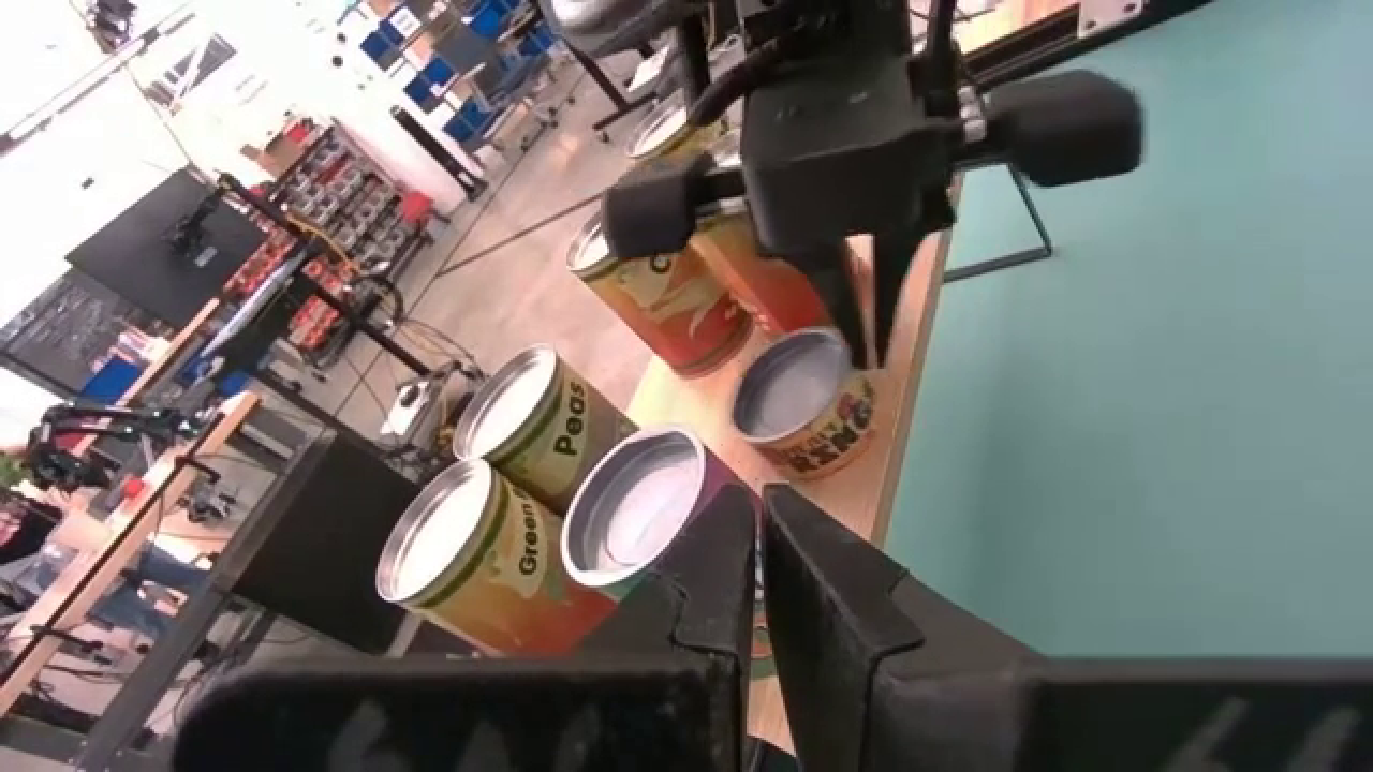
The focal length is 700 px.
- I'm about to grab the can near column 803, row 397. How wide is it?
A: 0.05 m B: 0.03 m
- A
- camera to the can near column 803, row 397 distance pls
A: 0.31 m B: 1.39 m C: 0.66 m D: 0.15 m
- A
